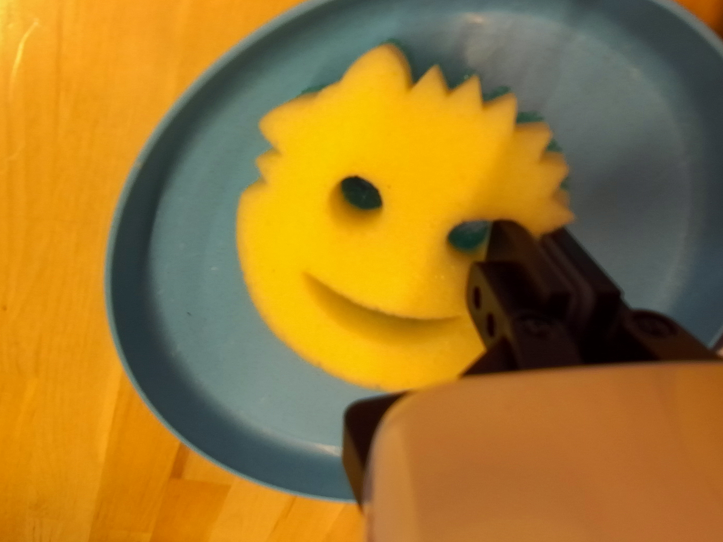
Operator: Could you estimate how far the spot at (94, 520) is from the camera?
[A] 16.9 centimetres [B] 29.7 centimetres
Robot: [B]
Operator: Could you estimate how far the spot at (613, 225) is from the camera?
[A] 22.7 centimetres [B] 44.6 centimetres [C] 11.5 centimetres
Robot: [A]
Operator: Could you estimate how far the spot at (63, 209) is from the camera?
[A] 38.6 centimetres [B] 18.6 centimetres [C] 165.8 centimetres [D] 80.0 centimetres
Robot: [B]
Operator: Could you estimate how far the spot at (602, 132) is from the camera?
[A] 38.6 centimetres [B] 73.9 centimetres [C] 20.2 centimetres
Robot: [C]
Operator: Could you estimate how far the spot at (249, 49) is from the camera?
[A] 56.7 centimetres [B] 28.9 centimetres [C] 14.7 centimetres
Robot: [C]
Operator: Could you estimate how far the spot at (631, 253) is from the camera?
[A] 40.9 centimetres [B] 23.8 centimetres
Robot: [B]
